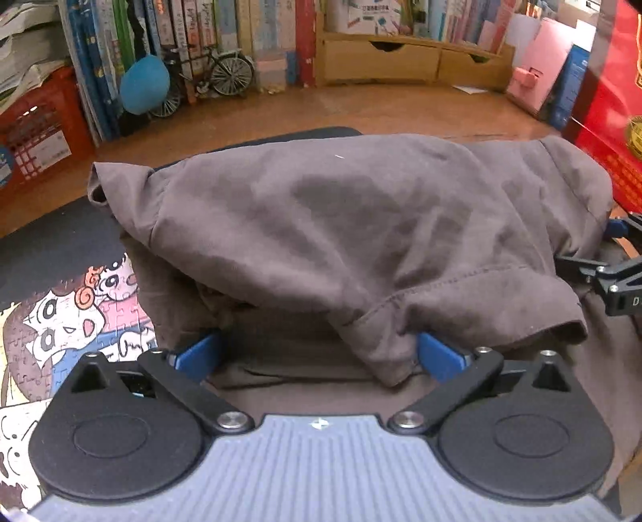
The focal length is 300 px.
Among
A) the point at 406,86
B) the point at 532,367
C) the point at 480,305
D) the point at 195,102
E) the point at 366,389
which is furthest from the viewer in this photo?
the point at 406,86

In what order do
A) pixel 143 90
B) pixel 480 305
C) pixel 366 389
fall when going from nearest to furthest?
pixel 480 305, pixel 366 389, pixel 143 90

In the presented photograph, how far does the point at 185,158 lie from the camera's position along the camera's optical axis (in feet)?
0.910

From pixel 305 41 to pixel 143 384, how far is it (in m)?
0.476

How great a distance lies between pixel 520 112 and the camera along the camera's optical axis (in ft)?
1.498

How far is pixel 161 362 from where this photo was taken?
8.2 centimetres

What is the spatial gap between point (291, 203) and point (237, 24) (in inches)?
16.32

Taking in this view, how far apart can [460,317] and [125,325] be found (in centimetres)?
18.6

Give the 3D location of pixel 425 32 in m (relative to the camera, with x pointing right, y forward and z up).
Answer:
(0.198, 0.435, 0.455)

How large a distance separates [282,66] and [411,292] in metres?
0.404

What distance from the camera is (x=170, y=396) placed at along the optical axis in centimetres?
6.8

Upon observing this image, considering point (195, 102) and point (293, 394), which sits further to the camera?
point (195, 102)

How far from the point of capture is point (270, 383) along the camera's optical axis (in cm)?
13.3

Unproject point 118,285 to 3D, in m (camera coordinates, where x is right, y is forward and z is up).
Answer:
(-0.144, 0.174, -0.014)

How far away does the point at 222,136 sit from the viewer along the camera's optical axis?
12.03 inches

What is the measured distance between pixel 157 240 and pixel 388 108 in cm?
37.0

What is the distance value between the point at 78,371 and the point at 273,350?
0.085 m

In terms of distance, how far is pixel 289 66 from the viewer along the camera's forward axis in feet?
1.280

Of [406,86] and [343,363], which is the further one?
[406,86]

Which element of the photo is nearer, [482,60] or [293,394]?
[293,394]

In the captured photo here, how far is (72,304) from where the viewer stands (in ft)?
0.524

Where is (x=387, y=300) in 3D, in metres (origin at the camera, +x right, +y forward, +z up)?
(0.026, 0.126, -0.015)

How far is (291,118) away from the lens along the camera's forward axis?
334 millimetres
